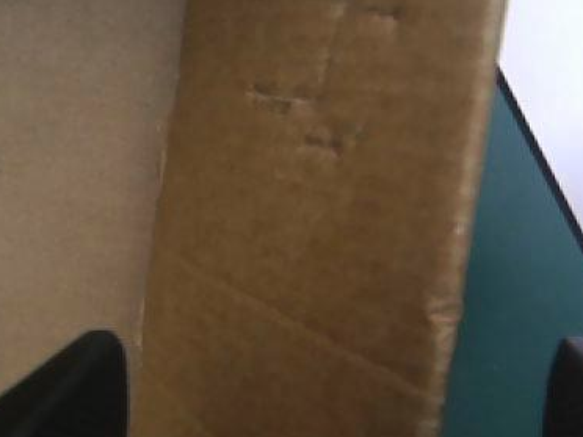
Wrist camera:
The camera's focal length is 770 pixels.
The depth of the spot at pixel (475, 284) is 222 mm.
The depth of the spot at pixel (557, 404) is 116 mm.
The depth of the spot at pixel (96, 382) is 108 mm.
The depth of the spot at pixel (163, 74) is 217 mm.
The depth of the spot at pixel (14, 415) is 94 mm.
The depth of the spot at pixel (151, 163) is 220 mm.
